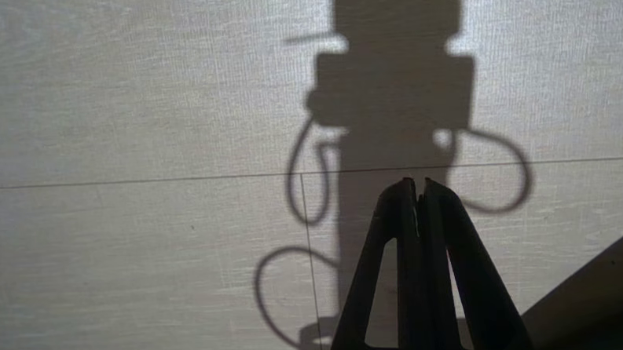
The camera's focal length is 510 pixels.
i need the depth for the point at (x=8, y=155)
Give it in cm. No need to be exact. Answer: around 49 centimetres
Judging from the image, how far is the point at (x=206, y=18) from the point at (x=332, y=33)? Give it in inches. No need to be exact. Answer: around 4 inches
